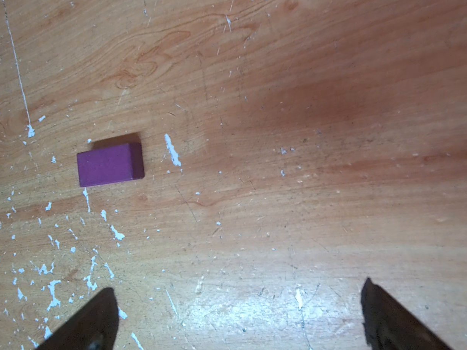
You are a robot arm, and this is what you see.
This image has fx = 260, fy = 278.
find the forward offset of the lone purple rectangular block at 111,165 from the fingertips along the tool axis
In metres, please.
around 0.125m
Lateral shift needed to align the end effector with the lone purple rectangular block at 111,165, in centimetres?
11.0cm to the left
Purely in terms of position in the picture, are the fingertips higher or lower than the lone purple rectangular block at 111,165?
lower
